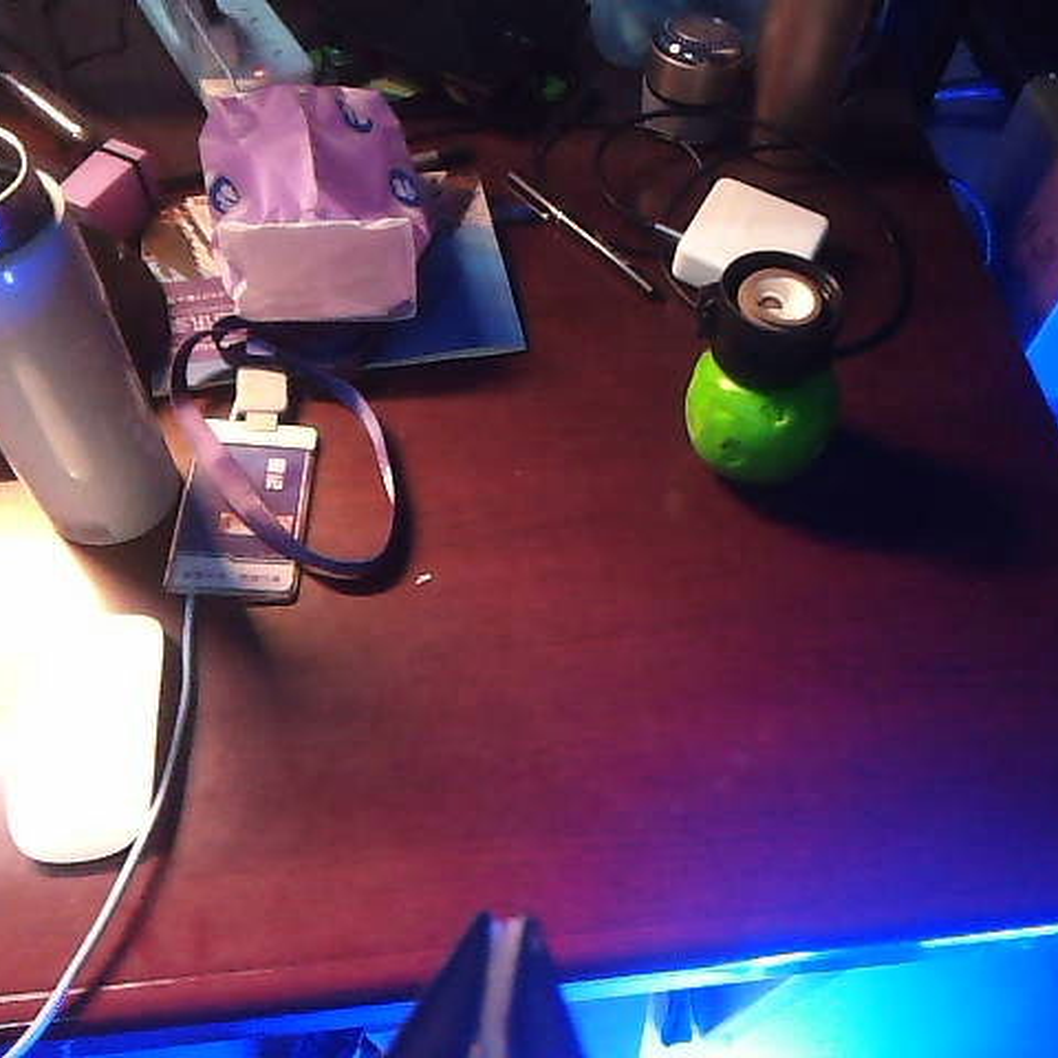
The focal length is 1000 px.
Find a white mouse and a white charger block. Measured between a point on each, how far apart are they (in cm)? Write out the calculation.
White mouse: at (84, 715), depth ≈ 44.3 cm
White charger block: at (741, 219), depth ≈ 63.6 cm
Offset in the image plane ≈ 42.2 cm
Depth offset = 63.6 − 44.3 = 19.3 cm
Distance = √(offset in the image plane² + depth offset²) = √(42.2² + 19.3²) = 46.4 cm
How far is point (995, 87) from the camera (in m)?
2.025
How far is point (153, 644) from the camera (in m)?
0.465
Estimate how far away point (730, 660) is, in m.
0.498
